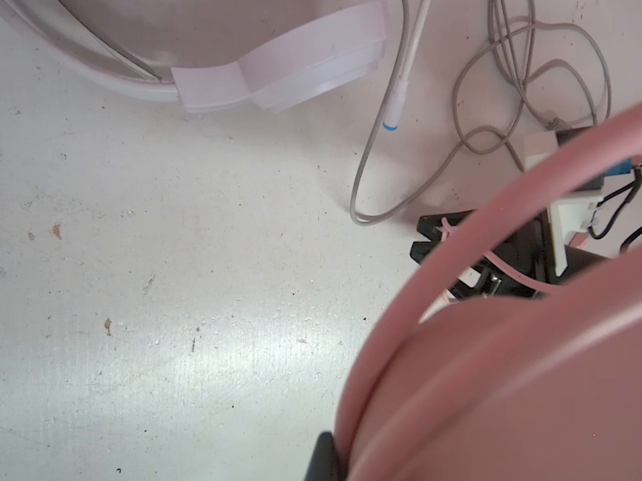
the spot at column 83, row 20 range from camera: 22.3 cm
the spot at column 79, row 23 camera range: 22.2 cm
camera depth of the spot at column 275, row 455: 33.9 cm
